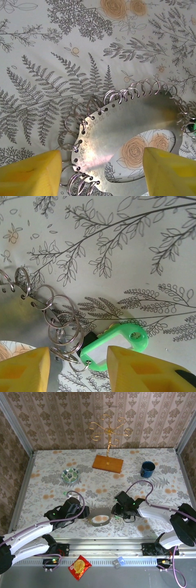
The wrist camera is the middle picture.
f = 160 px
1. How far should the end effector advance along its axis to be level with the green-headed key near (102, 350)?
~1.1 centimetres
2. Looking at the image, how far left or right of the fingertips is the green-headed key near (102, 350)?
right by 1.6 centimetres
